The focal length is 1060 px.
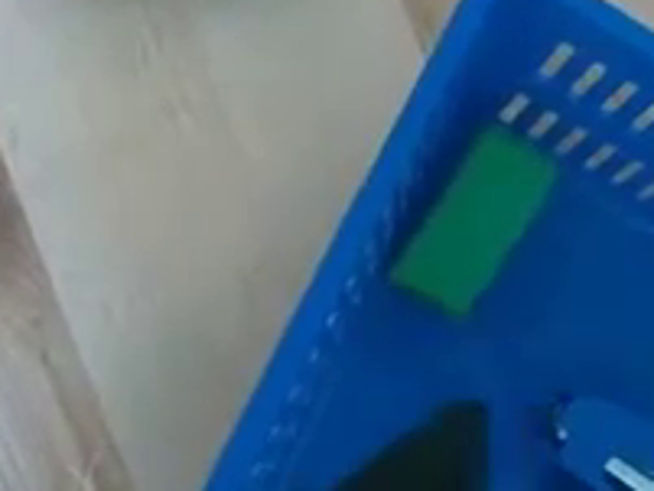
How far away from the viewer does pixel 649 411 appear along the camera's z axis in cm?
22.8

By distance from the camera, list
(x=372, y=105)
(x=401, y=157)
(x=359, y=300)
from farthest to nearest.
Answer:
1. (x=372, y=105)
2. (x=359, y=300)
3. (x=401, y=157)

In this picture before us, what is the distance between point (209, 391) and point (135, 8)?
80 millimetres

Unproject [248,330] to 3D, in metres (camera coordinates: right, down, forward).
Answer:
(-0.015, 0.017, 0.225)

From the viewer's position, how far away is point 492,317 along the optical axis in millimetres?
227

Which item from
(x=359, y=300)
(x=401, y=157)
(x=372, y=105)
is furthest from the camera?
(x=372, y=105)

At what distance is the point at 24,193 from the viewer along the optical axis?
225mm

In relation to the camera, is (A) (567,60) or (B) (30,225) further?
(B) (30,225)

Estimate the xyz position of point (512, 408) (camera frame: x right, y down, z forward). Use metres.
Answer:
(0.040, 0.035, 0.226)

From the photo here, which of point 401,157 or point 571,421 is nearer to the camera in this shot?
point 401,157

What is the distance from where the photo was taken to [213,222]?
0.227 meters

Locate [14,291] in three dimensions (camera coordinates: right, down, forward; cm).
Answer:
(-5.8, 0.9, 22.3)

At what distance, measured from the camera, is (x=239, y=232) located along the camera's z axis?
0.745 feet

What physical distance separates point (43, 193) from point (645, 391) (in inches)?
5.19

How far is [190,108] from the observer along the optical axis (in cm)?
22.9

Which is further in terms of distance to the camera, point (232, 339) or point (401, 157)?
point (232, 339)

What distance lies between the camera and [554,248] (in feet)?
0.755

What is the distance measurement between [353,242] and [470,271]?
4.3cm

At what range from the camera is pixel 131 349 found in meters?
0.224

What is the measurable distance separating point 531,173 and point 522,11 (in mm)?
34

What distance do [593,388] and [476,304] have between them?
0.033 m

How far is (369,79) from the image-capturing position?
0.763ft

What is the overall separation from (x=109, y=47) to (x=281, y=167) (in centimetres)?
4.1
